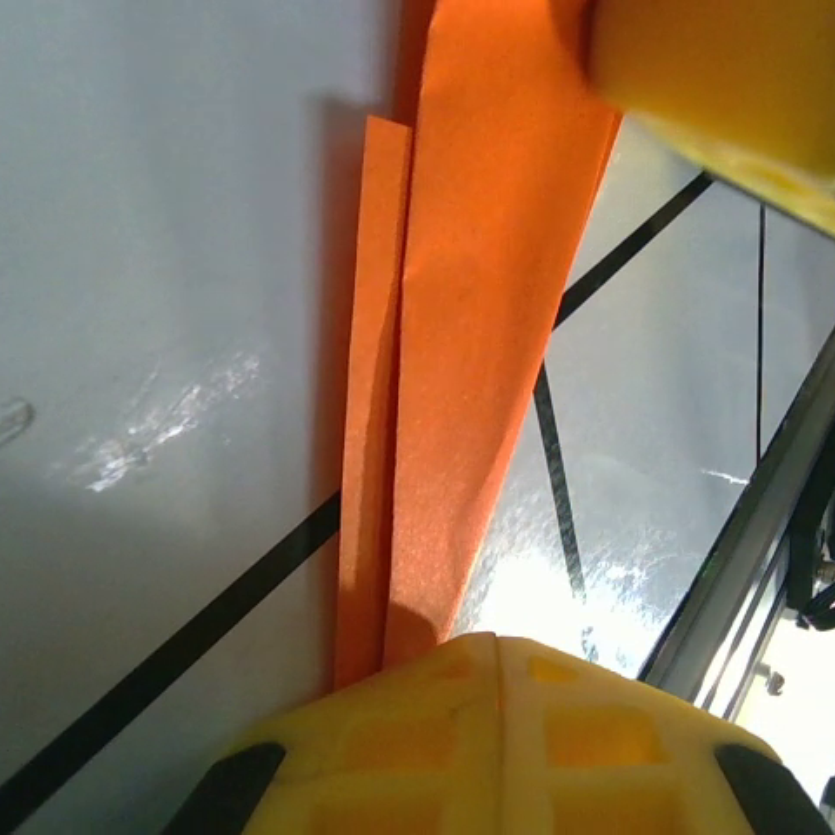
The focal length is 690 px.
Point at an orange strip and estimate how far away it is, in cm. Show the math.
Location: (371, 374)
Endpoints: (357, 678), (386, 122)
Size in pixels = sqrt((386 - 357)^2 + (678 - 122)^2) = 557 px
Real size: about 6.0 cm
Distance from the camera = focal length * real size / size in pixels = 690 * 6.0 / 557 = 7.4 cm
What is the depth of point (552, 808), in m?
0.06
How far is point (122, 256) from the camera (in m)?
0.05
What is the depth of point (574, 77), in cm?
8.6
